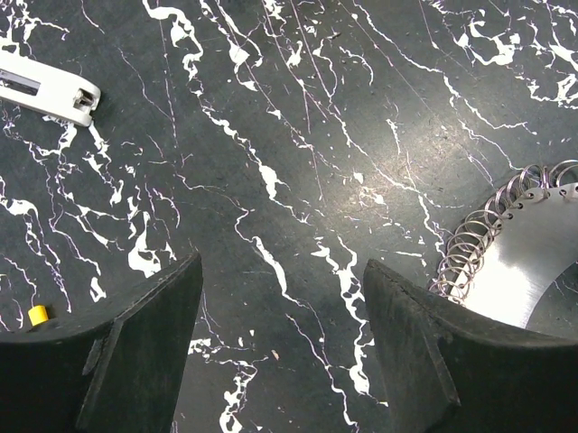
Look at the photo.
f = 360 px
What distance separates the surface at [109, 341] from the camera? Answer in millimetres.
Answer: 74 mm
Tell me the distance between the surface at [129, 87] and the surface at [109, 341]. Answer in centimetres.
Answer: 29.5 cm
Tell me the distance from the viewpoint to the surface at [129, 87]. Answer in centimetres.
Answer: 31.2 cm
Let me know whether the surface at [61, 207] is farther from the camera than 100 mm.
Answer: Yes
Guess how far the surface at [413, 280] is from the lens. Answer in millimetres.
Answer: 250 mm
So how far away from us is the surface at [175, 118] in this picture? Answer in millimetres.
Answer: 300 mm
